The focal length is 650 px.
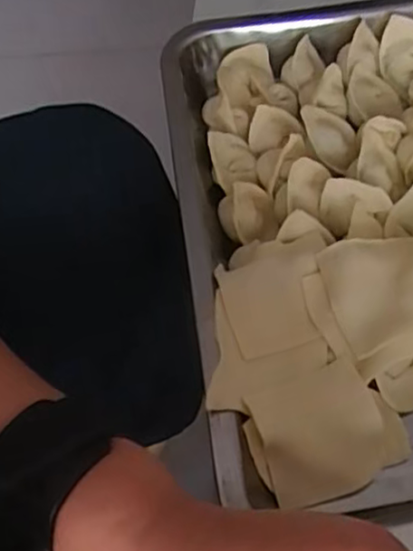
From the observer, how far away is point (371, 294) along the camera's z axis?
1.091 ft

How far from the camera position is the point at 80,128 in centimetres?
38.7

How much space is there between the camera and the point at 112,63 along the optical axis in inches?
43.68

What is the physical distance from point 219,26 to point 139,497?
1.078ft

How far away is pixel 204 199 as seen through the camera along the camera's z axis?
1.309 ft

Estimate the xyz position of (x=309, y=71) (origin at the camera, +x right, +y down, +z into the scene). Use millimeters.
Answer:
(70, -139, 436)

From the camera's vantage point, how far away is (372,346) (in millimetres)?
319

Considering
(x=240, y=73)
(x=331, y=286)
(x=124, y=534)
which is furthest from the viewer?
(x=240, y=73)

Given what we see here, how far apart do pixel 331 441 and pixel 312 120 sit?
19.9 centimetres

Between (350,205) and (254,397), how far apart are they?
13.1 cm

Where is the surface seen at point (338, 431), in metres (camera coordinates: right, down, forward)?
(0.063, 0.074, 0.306)

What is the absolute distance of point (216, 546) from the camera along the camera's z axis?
7.91 inches

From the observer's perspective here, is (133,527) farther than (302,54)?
No

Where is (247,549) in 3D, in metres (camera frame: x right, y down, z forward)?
(0.013, 0.083, 0.198)

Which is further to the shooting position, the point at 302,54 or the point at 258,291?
the point at 302,54

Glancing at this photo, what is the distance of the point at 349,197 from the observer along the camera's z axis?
1.211ft

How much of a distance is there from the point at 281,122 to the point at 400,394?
0.184m

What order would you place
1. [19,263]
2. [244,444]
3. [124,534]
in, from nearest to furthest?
1. [124,534]
2. [244,444]
3. [19,263]

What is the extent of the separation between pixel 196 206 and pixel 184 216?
13 mm

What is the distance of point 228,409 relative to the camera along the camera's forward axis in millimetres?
303

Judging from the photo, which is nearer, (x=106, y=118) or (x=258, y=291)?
(x=258, y=291)

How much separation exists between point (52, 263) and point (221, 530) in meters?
0.213

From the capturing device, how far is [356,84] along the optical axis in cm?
42.7
